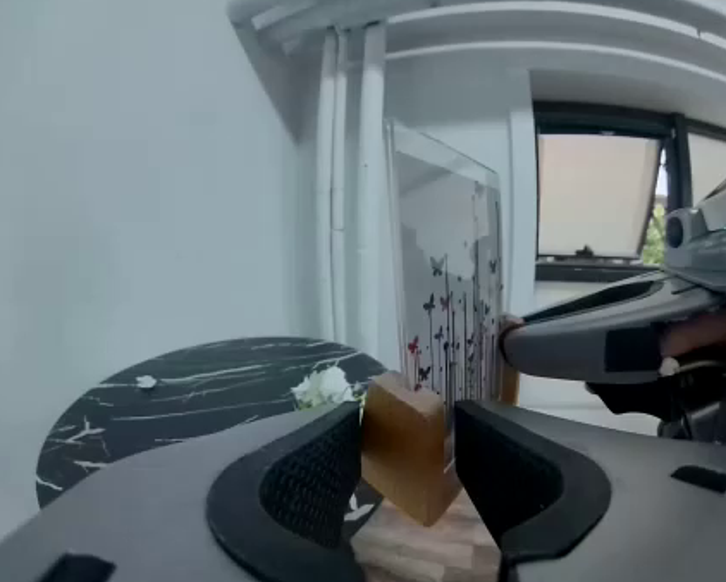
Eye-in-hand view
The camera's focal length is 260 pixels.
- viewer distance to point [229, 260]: 95.2 centimeters.
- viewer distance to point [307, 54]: 102.0 centimeters.
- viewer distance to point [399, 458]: 8.6 centimeters.
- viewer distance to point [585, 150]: 104.0 centimeters.
